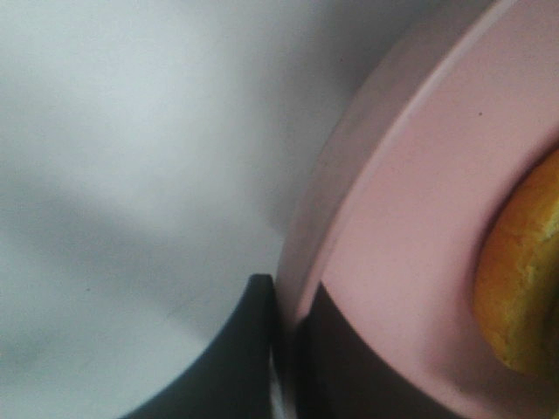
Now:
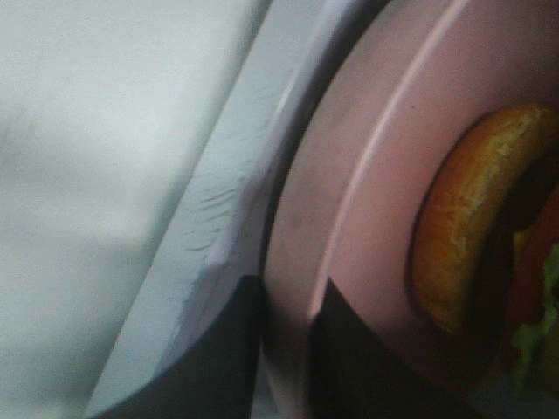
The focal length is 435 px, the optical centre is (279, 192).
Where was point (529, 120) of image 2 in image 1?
out of view
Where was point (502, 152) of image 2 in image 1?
out of view
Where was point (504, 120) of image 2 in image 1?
out of view
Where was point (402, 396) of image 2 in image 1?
on the gripper
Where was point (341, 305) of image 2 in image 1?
on the gripper
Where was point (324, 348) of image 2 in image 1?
on the gripper
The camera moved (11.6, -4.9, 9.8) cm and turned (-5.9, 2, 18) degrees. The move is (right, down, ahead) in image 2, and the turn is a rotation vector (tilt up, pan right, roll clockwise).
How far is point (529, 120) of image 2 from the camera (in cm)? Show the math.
In image 1: out of view, so can't triangulate
Depth ~ 17.8 cm
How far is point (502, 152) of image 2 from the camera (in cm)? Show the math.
In image 1: out of view, so can't triangulate
Depth ~ 17.2 cm
